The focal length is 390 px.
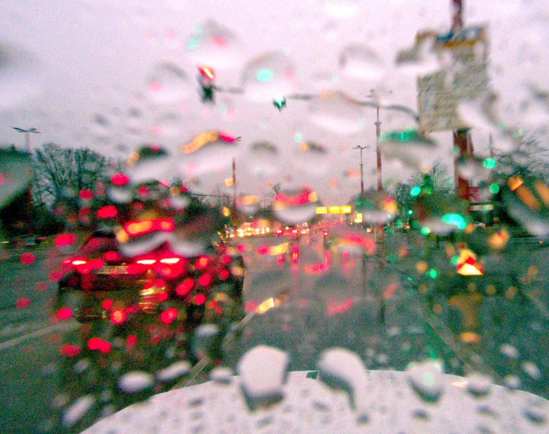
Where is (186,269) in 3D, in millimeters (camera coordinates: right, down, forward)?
(-1209, 740, 5826)

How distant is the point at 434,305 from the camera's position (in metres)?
8.93

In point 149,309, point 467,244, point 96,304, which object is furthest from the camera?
point 467,244

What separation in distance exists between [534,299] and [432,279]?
2226mm

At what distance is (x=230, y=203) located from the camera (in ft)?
152

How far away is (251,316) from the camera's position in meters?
6.87

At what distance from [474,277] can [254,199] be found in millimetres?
37048

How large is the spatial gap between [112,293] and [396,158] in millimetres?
10019

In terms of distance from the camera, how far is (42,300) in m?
5.27

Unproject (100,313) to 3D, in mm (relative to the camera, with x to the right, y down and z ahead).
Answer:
(-2067, 1166, 5150)

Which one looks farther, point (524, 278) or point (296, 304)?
point (524, 278)

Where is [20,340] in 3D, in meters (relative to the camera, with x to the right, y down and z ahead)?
(-2.99, 1.48, 5.23)

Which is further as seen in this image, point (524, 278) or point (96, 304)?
point (524, 278)

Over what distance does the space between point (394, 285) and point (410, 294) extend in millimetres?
511

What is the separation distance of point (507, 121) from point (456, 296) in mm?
5083

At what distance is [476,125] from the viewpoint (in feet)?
33.7

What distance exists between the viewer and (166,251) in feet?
18.0

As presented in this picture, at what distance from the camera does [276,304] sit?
7764 millimetres

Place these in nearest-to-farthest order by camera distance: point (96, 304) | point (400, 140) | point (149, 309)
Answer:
point (96, 304), point (149, 309), point (400, 140)

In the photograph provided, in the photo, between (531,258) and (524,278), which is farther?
(524,278)

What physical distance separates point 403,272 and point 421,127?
14.3 ft

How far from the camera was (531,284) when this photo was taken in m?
8.14

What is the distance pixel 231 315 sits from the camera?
726 cm
